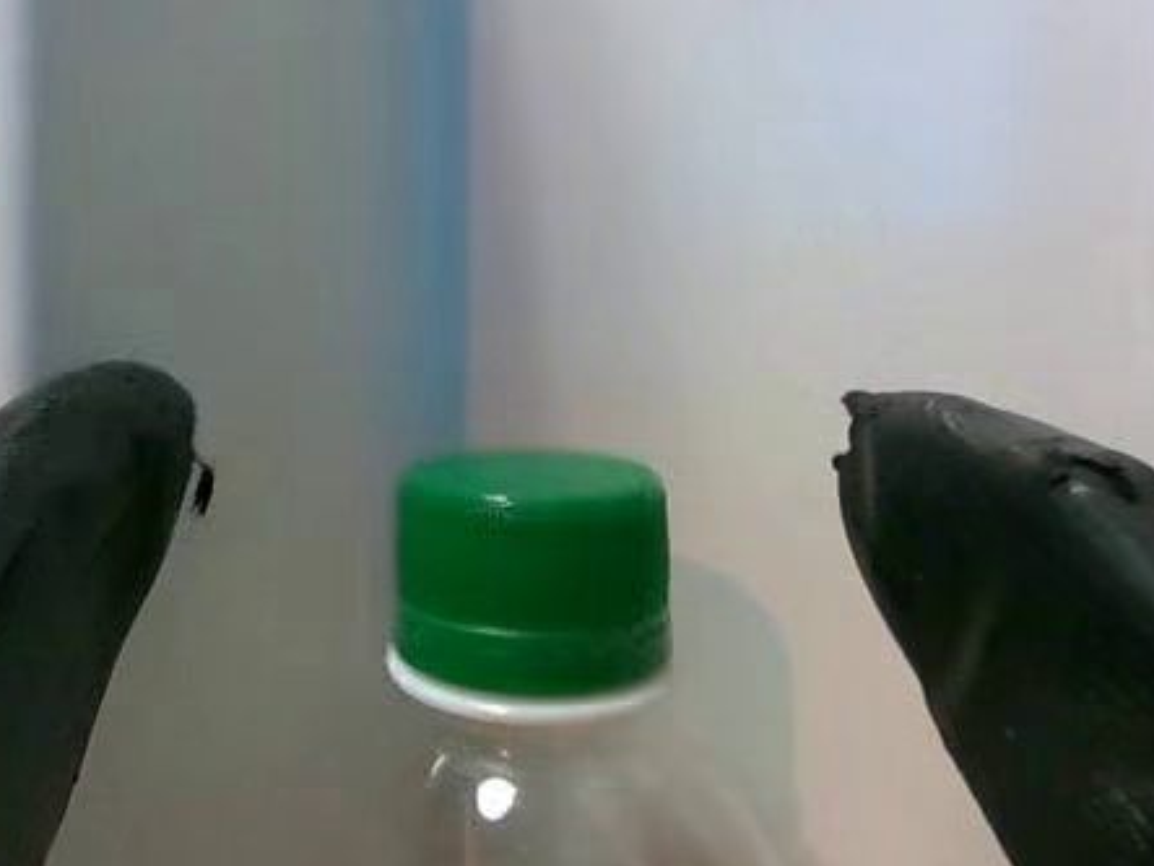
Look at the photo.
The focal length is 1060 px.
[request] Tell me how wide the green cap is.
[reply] Maybe 2.4 cm.
